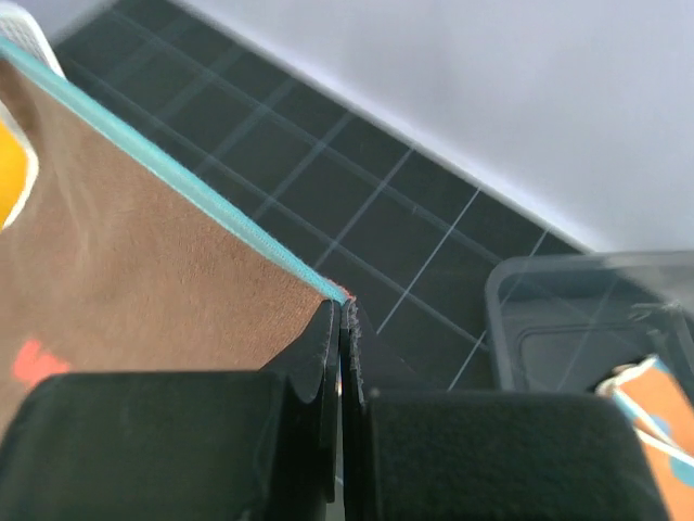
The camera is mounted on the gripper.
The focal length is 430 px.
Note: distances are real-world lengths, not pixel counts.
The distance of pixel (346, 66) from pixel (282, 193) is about 20.4 cm.
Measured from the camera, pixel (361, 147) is 60.0 cm away.
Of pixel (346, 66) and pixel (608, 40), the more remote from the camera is pixel (346, 66).
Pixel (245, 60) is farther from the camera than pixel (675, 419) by 18.6 cm.
